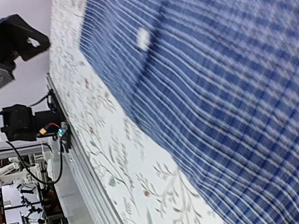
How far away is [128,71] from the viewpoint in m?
0.157

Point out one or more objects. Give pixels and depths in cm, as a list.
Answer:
- shirt [234,84]: 9.4 cm

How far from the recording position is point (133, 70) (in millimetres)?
151

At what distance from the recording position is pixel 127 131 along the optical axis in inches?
10.07

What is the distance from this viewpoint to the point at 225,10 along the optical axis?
92mm

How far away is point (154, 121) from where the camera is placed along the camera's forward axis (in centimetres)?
14.0

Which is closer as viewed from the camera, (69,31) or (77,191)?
(69,31)

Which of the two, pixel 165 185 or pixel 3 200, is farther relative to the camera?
pixel 3 200

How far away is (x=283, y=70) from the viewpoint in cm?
7.6

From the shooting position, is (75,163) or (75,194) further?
(75,194)

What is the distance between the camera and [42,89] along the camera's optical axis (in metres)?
0.727

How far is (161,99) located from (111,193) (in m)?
0.239

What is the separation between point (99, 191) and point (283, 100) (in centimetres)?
35.6

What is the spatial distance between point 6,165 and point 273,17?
150.5 cm

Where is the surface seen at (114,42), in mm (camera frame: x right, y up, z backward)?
(-27, 54, -174)

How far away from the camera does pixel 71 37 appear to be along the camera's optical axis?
0.408m

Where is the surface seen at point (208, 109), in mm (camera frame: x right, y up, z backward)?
(28, 1, -107)

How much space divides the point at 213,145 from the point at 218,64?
0.126ft
